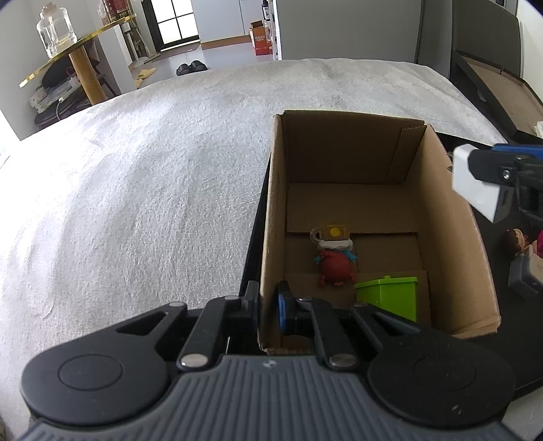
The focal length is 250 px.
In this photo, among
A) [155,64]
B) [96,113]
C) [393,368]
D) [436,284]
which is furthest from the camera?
[155,64]

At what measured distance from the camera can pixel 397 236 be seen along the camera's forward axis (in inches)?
8.04

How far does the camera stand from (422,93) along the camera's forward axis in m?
0.370

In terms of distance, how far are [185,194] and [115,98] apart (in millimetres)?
508

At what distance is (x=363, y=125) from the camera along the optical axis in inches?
7.30

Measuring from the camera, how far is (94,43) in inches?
32.72

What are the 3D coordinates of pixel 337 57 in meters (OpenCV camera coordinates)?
(0.385, -0.937, 1.137)

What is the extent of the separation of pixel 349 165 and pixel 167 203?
195mm

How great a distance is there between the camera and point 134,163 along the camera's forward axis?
0.326 meters

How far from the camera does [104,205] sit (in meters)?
0.281

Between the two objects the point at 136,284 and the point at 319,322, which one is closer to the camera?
the point at 319,322

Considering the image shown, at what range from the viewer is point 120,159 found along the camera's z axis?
13.34 inches

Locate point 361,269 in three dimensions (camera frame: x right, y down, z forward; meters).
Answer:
(0.075, 0.035, 0.191)

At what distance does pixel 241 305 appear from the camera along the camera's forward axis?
0.101 m

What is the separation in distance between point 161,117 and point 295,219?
0.344 meters

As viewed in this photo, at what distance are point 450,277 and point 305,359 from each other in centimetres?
15.0

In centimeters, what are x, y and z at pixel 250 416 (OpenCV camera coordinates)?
(-0.3, 3.8, 4.0)

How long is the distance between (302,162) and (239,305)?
0.160 meters

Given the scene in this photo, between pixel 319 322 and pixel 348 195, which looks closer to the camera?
pixel 319 322

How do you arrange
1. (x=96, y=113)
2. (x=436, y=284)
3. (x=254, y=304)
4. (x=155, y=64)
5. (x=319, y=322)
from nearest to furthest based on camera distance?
1. (x=319, y=322)
2. (x=254, y=304)
3. (x=436, y=284)
4. (x=96, y=113)
5. (x=155, y=64)

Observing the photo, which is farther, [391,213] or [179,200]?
[179,200]

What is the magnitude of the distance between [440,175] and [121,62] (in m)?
1.735

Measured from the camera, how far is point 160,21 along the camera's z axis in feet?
6.036
